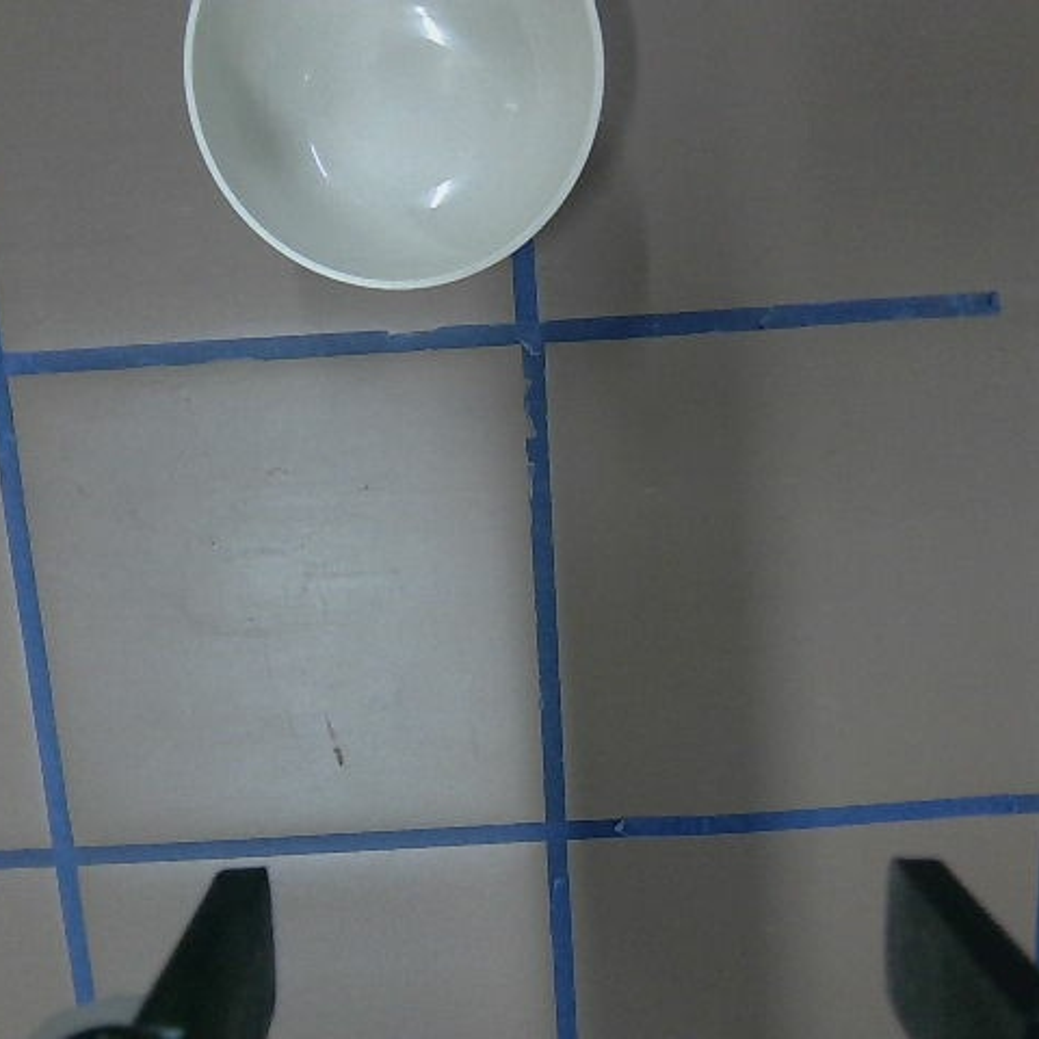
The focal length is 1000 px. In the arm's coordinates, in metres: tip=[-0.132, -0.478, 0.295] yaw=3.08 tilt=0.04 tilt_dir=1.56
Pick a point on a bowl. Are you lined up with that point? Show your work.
Bowl: pixel (392, 133)
Spot straight below the gripper: (525, 550)
Offset right in the picture ≈ -0.053 m
Offset up in the picture ≈ 0.182 m
Picture right, in the arm's axes = (cos(yaw), sin(yaw)) = (cos(3.08), sin(3.08)) = (-0.998, 0.062)
Picture up, in the arm's axes = (-sin(yaw), cos(yaw)) = (-0.062, -0.998)
Move = offset right · picture right + offset up · picture up = -0.053 · (-0.998, 0.062) + 0.182 · (-0.062, -0.998) = (0.042, -0.185) m
Target = tip + move = (-0.132, -0.478) + (0.042, -0.185) = (-0.090, -0.663) m
Distance to move = √(0.042² + (-0.185)²) = 0.190 m
Lined up (within 0.02 m)? 0.190 ≥ 0.02, so no
